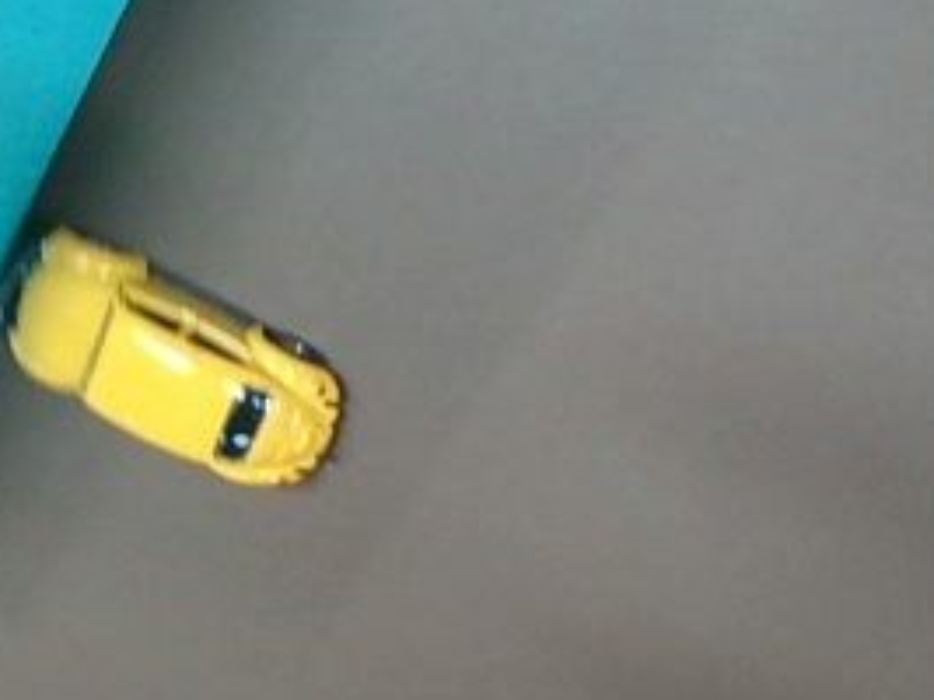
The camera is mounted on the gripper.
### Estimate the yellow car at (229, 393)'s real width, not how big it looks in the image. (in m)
~0.047 meters

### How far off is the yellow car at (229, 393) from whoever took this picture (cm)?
~41.2 centimeters

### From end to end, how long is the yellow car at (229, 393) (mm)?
~113 millimeters

